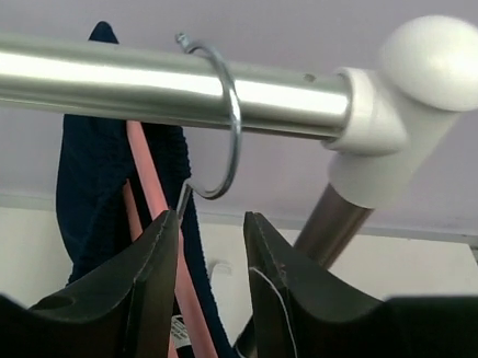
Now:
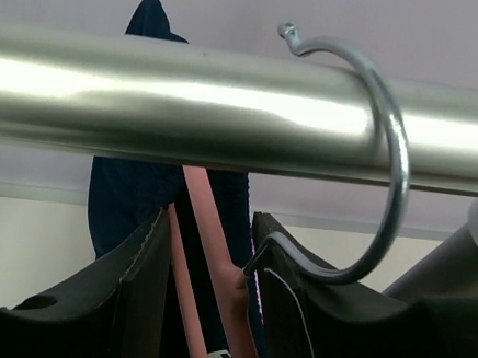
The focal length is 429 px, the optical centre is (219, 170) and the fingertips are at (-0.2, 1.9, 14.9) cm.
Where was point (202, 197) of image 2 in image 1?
[149, 179]
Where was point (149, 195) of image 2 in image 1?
[107, 180]
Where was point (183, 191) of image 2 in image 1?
[134, 174]
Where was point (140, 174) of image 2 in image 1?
[100, 166]
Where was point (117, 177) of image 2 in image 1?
[81, 171]
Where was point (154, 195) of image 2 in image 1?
[111, 179]
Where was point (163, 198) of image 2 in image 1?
[118, 180]
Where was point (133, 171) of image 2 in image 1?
[93, 164]
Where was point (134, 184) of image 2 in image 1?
[95, 175]
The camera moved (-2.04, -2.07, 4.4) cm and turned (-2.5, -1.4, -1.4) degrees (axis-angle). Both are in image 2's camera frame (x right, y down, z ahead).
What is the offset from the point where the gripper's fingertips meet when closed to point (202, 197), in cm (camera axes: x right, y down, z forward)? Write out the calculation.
In image 1: (149, 179)
Lens distortion: small
Corrected for the turn = (149, 179) rotated by (2.5, 1.4, 1.4) degrees = (160, 159)
Disparity in x = 160 - 202 = -42 px
Pixels from centre = 160 - 219 = -59 px
Depth = (focal length · move right - pixels from centre · move ahead) / disparity = (429 · (-2.04) - (-59) · 4.4) / (-42) = (-875.16 - (-259.6)) / (-42) = -615.56 / (-42) = 14.7 cm
Right of the camera = (x - centre x) · depth / focal length = (202 - 219) · 14.7 / 429 = -0.6 cm
Down from the camera = (y - centre y) · depth / focal length = (197 - 170) · 14.7 / 429 = 0.9 cm
From the fingertips = (right, down, depth) - fingertips = (-0.6, 0.9, 14.7) - (-0.2, 1.9, 14.9) = (-0.4, -1.0, -0.2) cm
Between the fingers? maybe
